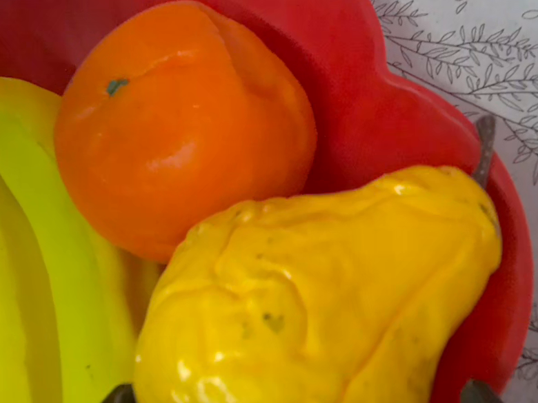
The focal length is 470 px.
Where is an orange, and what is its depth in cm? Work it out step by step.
Pixel: (185, 130)
Opposite edges: (65, 183), (287, 67)
Span in pixels = √((287 − 65)² + (183 − 67)²) = 250 px
Physical span ≈ 6.9 cm
Distance = focal length × physical span ÷ span in pixels = 470 × 6.9 ÷ 250 = 13.0 cm
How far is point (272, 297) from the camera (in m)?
0.085
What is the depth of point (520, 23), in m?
0.193
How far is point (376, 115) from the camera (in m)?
0.141
